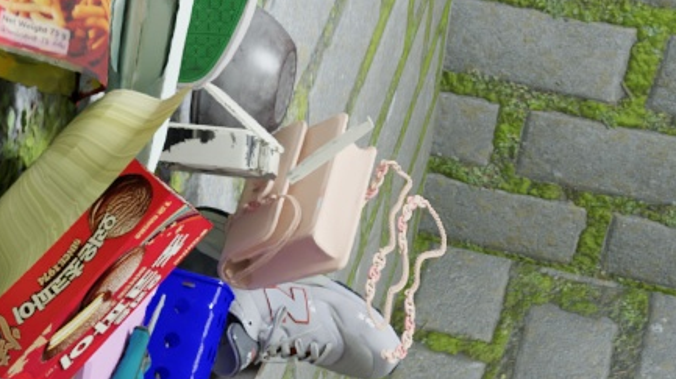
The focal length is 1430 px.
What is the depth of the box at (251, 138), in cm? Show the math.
Edge pixels: (153, 166), (372, 119)
Real size ≈ 17.9 cm
Apparent size = √((372 - 153)² + (166 - 119)²) = 224 px
Distance from the camera = focal length · real size / apparent size = 1430 · 17.9 / 224 = 114.3 cm
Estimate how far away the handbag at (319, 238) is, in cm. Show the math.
Edge pixels: (229, 223), (416, 315)
Real size ≈ 18.5 cm
Apparent size = √((416 - 229)² + (315 - 223)²) = 208 px
Distance from the camera = focal length · real size / apparent size = 1430 · 18.5 / 208 = 127.2 cm
